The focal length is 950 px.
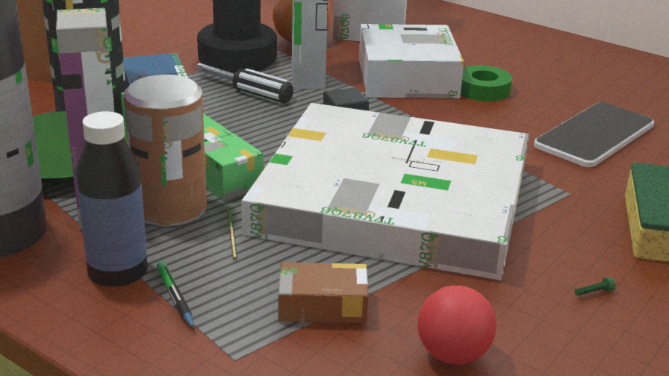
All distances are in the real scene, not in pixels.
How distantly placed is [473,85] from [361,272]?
1.388ft

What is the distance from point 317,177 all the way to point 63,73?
0.237m

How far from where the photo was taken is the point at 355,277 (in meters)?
0.739

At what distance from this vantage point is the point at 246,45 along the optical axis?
1.136m

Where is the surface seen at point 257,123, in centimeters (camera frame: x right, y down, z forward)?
(-8.4, -7.0, 103.2)

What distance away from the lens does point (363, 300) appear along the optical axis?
721mm

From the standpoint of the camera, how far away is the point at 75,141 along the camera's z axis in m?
0.793

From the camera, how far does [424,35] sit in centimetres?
115.1

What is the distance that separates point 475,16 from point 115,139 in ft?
2.540

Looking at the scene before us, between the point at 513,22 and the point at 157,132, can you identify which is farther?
the point at 513,22

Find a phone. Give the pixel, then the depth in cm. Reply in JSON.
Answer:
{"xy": [593, 134], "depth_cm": 101.8}

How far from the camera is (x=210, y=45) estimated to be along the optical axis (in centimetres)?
114.1

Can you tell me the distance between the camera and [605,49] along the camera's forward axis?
1262 mm

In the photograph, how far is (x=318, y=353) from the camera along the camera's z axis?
70.1 centimetres

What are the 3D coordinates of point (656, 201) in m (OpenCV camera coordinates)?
(0.284, 0.012, 0.839)

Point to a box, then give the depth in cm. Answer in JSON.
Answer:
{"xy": [410, 61], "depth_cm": 108.0}

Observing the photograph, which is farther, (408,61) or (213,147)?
(408,61)

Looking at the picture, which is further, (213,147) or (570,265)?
(213,147)

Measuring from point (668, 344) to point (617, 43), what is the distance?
650 millimetres
